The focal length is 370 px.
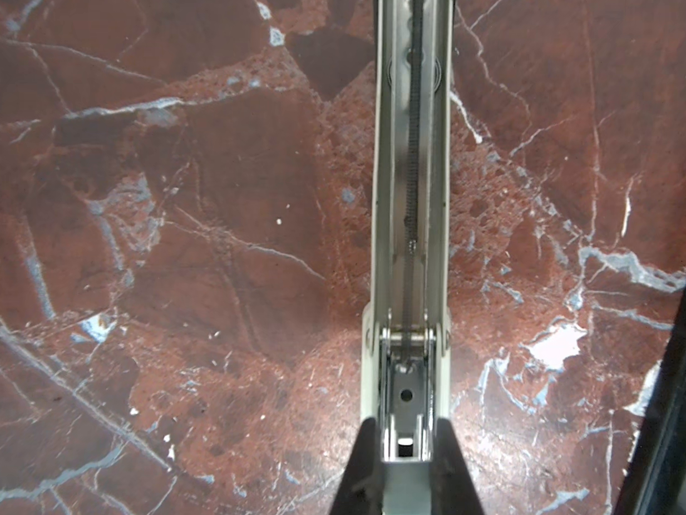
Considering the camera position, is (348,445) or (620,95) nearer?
(620,95)

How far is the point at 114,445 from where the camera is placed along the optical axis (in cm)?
16.7

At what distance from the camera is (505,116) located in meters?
0.126

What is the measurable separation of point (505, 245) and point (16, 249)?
0.182m

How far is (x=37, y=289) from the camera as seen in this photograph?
164mm

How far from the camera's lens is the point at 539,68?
4.81 inches

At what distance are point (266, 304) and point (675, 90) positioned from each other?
0.555 ft

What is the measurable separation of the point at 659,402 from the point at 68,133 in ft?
0.787

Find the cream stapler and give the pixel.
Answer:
(411, 127)

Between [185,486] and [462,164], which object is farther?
[185,486]

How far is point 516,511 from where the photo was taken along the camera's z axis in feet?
0.471

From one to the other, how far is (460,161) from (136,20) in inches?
4.98

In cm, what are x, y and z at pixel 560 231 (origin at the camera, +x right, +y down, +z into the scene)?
(8.1, -0.9, 12.8)

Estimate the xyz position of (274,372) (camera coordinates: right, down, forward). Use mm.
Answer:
(-25, 40, 153)

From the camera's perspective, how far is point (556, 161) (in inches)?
4.92

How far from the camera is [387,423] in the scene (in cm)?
11.8

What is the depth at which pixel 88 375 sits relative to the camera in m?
0.165

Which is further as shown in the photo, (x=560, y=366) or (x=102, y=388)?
(x=102, y=388)
